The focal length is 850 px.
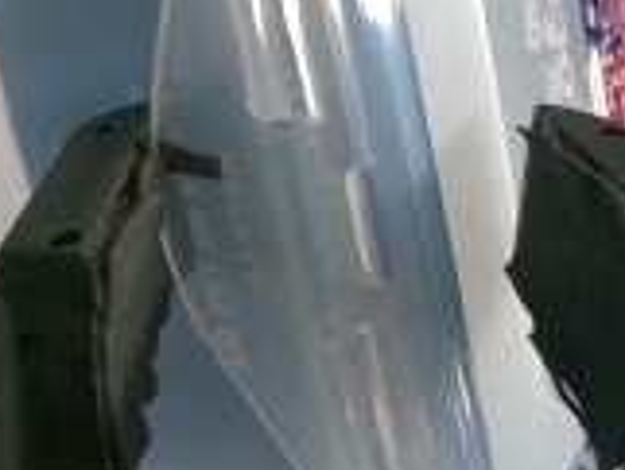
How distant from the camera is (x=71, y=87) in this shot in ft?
0.416

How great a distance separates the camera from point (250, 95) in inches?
3.62

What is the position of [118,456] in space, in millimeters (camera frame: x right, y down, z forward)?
(-18, 21, 81)

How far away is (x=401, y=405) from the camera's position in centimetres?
10.0

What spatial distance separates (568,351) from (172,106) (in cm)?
5.3

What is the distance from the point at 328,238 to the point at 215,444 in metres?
0.052

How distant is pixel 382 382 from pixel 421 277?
13mm

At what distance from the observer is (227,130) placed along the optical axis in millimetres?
96

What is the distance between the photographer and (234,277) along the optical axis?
105 mm

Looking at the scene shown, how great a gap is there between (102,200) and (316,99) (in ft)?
0.080

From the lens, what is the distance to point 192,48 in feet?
0.310

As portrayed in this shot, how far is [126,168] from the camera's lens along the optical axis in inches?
3.58

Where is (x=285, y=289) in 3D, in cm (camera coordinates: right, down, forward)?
(-0.3, 0.6, 10.0)

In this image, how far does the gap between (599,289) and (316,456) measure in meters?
0.042

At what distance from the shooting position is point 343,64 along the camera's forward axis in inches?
3.37

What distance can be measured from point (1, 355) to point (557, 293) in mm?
60

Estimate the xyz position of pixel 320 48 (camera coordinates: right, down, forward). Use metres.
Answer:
(0.001, -0.019, 0.085)

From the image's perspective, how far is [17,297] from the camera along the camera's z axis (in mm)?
75
